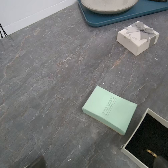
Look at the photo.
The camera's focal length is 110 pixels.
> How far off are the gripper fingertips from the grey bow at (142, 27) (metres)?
0.312 m
